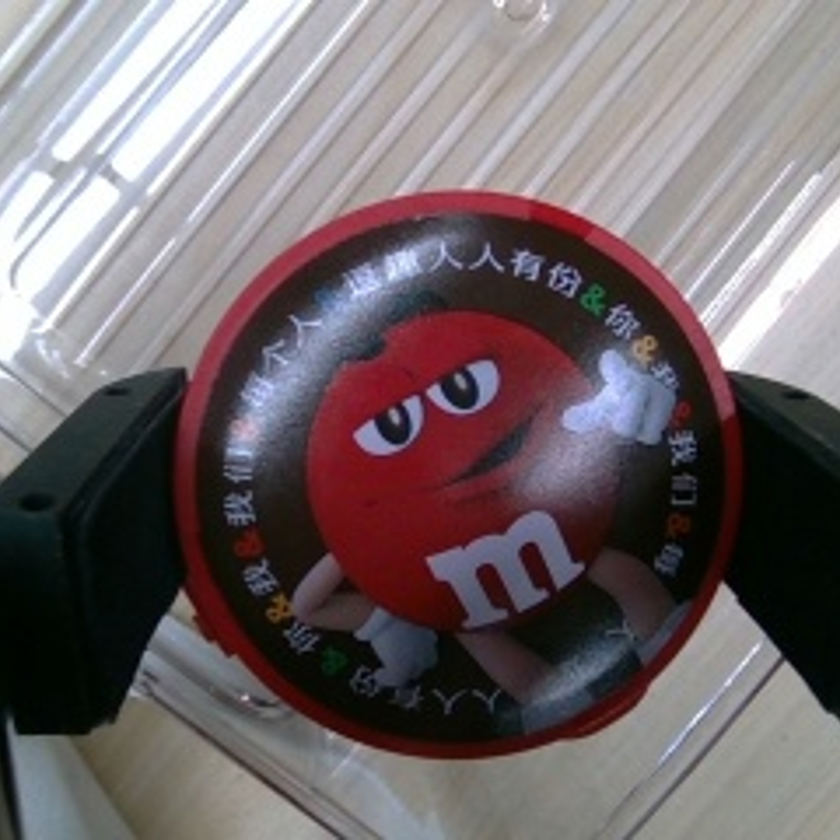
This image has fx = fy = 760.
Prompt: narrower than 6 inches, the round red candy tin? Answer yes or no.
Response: yes

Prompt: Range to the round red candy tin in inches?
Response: 3.2 inches

